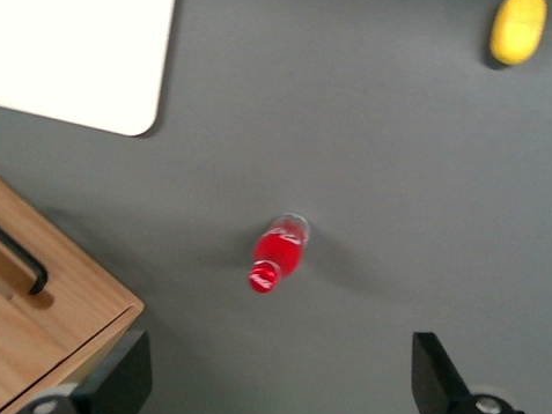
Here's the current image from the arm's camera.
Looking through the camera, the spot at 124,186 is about 25 inches away.
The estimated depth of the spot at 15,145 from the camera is 26 inches.
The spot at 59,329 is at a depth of 21 inches.
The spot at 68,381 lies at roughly 20 inches from the camera.
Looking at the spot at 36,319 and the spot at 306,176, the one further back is the spot at 306,176.
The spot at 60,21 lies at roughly 24 inches from the camera.
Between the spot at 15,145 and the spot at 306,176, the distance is 17 inches.
